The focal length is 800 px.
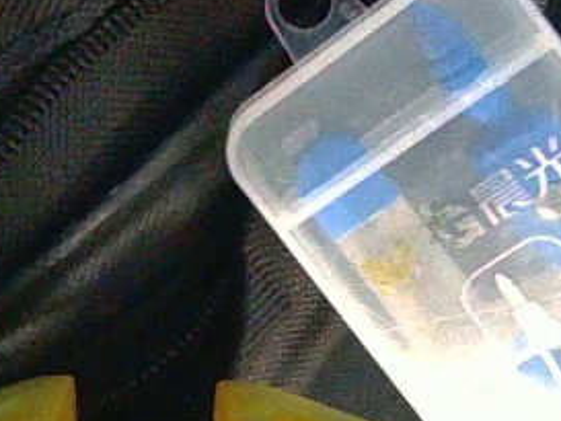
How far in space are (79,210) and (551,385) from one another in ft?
0.21

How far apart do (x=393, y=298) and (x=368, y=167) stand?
17 mm

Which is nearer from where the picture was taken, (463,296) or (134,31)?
(134,31)

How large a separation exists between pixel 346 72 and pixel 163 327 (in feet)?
0.13

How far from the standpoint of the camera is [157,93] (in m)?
0.09

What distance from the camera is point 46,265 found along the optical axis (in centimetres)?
8.5

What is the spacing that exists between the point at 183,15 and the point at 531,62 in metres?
0.04

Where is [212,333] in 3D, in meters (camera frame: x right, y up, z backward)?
(-0.009, -0.016, -0.105)

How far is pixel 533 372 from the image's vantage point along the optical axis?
0.11 m

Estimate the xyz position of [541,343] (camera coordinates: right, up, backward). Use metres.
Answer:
(0.032, -0.017, -0.111)

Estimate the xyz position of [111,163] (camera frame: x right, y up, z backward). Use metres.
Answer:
(-0.019, 0.005, -0.087)

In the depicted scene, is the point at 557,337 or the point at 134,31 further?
the point at 557,337

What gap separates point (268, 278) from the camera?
0.11 metres

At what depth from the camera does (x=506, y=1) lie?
9.9 centimetres

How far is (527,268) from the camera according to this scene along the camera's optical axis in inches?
4.26

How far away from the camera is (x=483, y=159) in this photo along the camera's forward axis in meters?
0.10

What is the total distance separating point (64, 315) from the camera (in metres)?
0.09

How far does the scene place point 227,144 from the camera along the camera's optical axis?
97 millimetres

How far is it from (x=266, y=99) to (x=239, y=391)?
0.111ft
